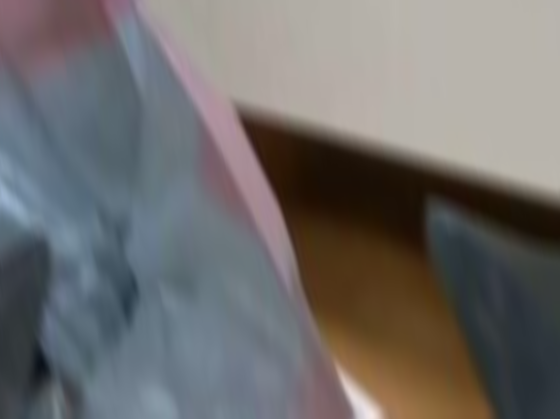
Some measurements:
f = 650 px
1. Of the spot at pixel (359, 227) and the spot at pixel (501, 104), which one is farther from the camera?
the spot at pixel (359, 227)
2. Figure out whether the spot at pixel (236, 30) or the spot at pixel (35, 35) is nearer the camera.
the spot at pixel (35, 35)
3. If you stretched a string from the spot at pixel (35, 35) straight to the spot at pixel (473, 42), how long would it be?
0.269 metres
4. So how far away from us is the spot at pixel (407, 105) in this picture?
0.402 metres
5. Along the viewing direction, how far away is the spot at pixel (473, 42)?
0.360 metres
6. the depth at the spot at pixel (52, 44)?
0.148 metres
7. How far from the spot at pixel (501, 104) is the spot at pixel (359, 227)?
0.343 metres
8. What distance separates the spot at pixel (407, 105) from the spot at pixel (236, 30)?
0.124 metres
